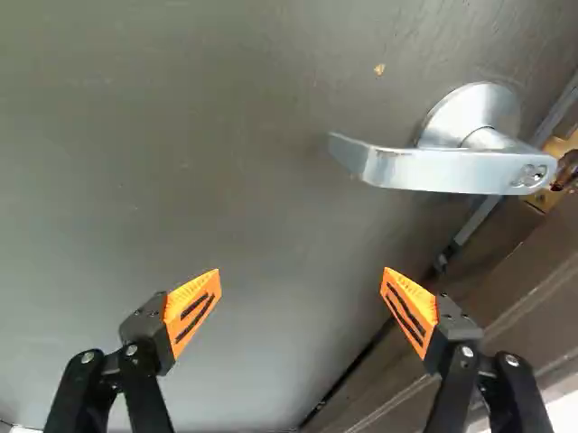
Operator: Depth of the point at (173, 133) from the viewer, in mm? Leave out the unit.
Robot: 136
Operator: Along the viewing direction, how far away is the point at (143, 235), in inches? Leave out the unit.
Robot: 6.7
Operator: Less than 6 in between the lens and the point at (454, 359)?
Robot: yep
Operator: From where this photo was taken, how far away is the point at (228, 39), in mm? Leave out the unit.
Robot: 114
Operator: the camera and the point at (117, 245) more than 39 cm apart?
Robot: nope
